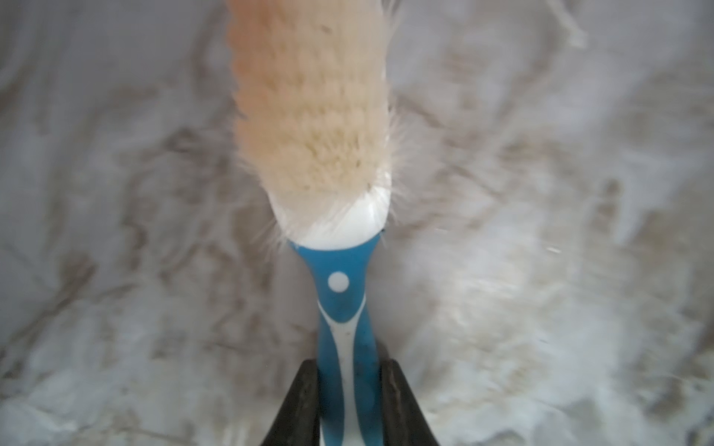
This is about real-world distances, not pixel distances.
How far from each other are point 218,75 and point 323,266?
0.07 m

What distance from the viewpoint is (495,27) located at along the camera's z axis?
7.4 cm

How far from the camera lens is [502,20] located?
0.07 m

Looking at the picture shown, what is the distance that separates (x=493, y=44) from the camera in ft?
0.25

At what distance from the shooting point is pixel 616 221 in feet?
0.27

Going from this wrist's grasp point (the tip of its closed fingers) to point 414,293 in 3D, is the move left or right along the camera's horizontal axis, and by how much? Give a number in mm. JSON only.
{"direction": "right", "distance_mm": 23}

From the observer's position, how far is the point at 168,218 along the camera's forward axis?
0.09m

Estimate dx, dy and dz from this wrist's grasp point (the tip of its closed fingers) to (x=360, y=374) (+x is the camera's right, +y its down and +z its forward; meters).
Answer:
(0.003, -0.005, -0.010)

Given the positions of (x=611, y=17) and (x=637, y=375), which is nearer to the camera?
(x=611, y=17)

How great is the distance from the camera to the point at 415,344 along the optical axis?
0.10 m

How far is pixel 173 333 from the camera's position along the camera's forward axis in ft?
0.33

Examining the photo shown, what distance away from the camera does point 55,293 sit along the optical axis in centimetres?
10.1

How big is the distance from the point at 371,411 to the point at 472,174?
0.08 m

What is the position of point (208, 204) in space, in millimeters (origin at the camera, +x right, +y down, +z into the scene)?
(-51, -9, 90)

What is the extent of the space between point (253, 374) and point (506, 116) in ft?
0.42

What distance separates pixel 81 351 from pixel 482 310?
16.4cm

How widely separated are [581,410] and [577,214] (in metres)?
0.07

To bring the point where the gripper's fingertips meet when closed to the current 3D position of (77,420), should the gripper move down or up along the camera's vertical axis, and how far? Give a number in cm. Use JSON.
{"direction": "down", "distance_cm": 3.0}

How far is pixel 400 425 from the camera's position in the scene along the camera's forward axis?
6.4cm

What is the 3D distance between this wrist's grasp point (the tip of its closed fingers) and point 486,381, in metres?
0.05

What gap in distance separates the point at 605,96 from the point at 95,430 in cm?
23.4

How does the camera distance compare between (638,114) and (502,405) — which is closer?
(638,114)

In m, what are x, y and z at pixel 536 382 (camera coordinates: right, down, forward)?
(0.071, 0.054, 0.096)

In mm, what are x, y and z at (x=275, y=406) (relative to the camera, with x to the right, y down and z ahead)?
(-32, 68, 105)

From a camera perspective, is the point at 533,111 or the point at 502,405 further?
the point at 502,405
